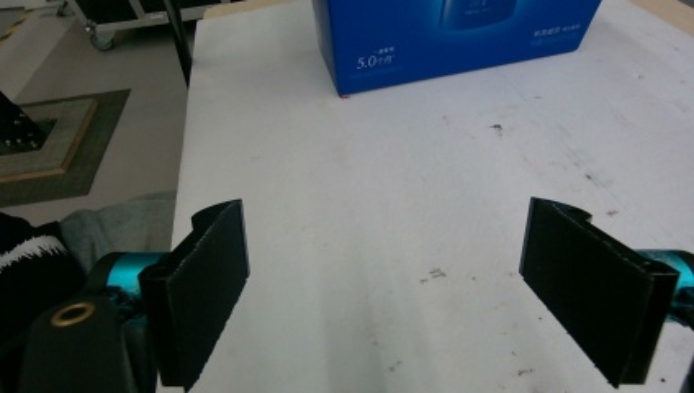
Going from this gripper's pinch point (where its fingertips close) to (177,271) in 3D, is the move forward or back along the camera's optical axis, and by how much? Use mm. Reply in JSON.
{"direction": "back", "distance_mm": 47}

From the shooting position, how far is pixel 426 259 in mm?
223

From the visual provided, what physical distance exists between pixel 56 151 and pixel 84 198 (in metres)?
0.27

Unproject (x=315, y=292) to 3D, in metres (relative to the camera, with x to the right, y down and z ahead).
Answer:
(-0.019, 0.058, 0.215)

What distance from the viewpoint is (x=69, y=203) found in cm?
116.2

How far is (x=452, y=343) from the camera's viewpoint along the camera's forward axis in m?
0.19

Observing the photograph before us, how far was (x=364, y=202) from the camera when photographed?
25.4 cm

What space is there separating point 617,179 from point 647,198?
0.84 inches

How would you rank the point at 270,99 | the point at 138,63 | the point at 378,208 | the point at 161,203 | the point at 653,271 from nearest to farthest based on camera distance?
the point at 653,271 → the point at 378,208 → the point at 270,99 → the point at 161,203 → the point at 138,63

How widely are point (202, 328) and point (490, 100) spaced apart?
0.31m

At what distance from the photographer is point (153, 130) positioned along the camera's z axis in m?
1.37

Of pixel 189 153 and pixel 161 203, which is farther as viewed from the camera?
pixel 161 203

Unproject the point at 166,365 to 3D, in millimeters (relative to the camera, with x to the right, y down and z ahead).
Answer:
(-33, 32, 66)

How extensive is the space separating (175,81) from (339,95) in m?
1.52

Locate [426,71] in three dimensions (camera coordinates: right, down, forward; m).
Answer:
(0.075, -0.116, 0.332)

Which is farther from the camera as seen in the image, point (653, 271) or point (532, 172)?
point (532, 172)

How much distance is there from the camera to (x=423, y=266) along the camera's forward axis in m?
0.22

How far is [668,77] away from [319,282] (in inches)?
14.18

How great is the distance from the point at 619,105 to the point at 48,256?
52.5 centimetres

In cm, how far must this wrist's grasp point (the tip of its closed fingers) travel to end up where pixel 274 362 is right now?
12.4

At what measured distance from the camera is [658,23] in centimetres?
37.7

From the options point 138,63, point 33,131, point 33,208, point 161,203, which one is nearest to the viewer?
point 161,203

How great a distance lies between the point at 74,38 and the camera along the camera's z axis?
191.7 cm

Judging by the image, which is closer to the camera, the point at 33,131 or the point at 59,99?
the point at 33,131

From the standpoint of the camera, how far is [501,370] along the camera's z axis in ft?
0.59

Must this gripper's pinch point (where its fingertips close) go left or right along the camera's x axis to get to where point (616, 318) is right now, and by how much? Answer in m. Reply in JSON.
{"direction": "right", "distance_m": 0.044}

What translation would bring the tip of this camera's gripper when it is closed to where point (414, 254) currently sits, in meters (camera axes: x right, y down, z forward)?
(0.035, 0.031, 0.113)
